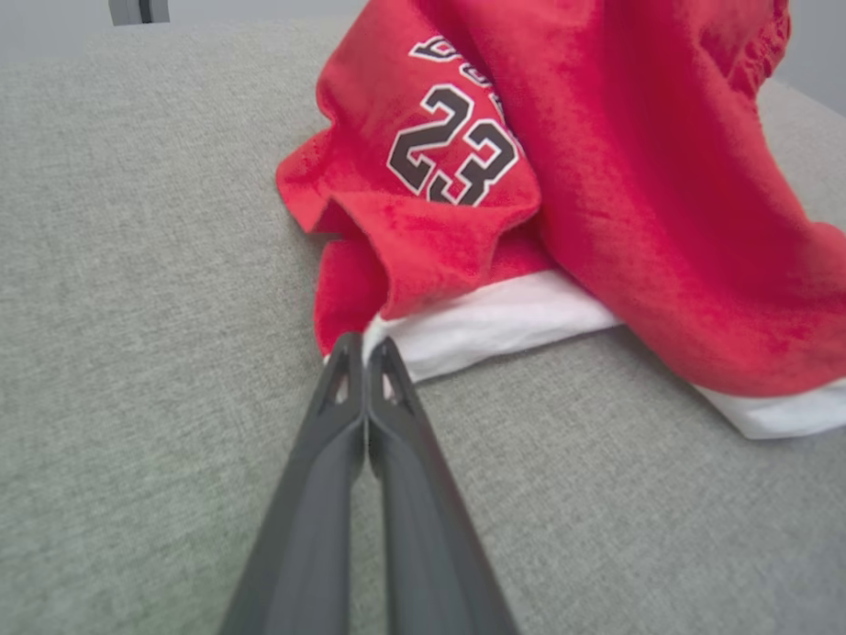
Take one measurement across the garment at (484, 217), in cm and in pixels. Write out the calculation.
Real size: about 14.5 cm
Endpoints: (295, 217), (807, 217)
Size in pixels = 807 - 295 = 512 px
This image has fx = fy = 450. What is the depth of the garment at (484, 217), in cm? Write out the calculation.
Depth = focal length * real size / size in pixels = 450 * 14.5 / 512 = 12.7 cm
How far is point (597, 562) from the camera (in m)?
0.110
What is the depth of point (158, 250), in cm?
14.0
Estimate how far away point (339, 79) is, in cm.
15.4
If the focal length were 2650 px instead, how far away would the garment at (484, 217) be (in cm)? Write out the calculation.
Depth = focal length * real size / size in pixels = 2650 * 14.5 / 512 = 75.0 cm
